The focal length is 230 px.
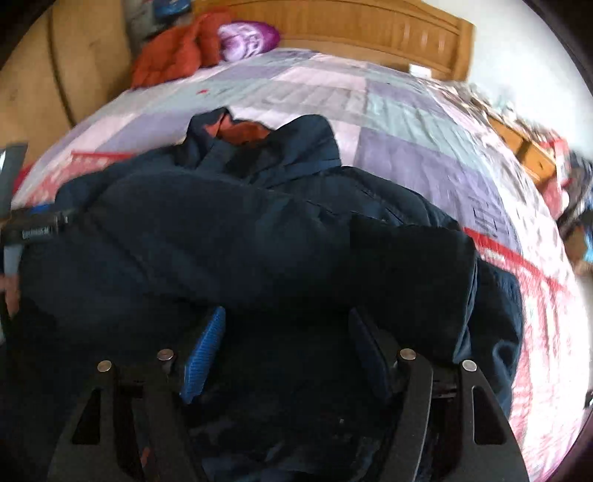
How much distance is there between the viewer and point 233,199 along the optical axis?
12.0 centimetres

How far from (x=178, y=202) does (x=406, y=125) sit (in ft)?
1.694

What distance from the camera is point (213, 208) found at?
118 mm

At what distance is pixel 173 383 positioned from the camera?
54 mm

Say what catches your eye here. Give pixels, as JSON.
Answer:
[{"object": "wooden headboard", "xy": [352, 29]}]

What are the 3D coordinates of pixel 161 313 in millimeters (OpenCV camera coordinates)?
(-73, 36, 111)

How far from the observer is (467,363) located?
5.7 centimetres

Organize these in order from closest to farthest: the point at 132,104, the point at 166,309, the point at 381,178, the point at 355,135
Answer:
the point at 166,309
the point at 381,178
the point at 355,135
the point at 132,104

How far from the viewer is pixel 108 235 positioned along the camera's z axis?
11.6cm

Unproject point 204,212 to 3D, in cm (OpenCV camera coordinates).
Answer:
(-4.7, -2.0, 11.7)

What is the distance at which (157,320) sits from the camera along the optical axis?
0.109 metres

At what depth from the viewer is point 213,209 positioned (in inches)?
4.63

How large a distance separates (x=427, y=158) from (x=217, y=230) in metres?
0.394

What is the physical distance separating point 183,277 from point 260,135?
0.249 meters

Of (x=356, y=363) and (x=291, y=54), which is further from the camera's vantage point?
(x=291, y=54)

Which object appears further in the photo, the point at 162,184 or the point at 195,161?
the point at 195,161

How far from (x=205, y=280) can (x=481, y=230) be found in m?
0.342

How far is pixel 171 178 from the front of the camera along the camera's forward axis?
0.411 ft
